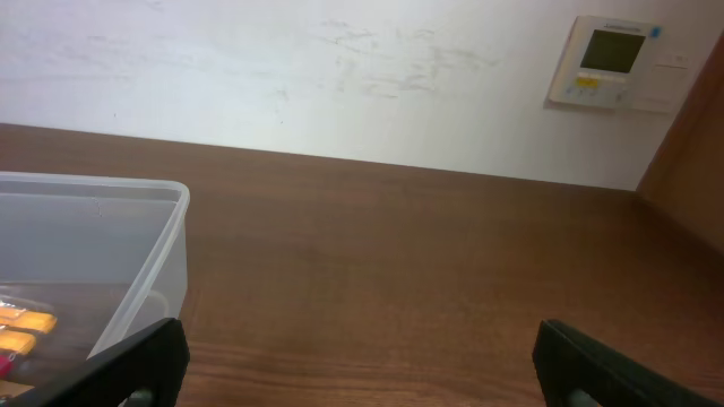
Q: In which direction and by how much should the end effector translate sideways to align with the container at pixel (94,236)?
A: Roughly 0.216 meters left.
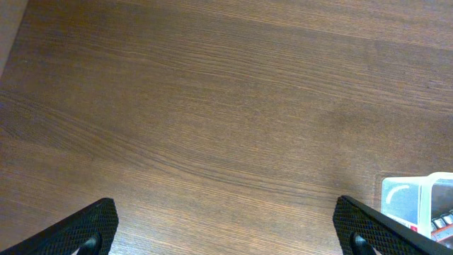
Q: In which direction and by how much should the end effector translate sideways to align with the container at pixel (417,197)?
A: Roughly 0.270 meters right.
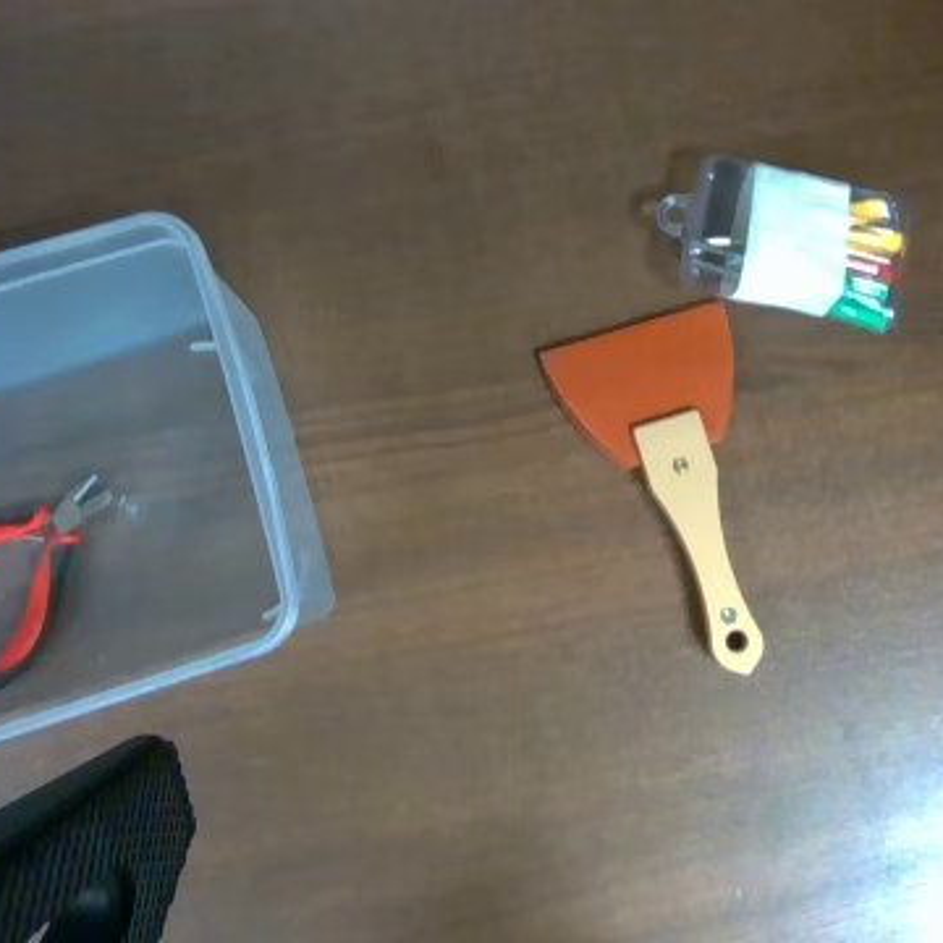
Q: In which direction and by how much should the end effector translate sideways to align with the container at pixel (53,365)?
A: Roughly 0.273 meters left.
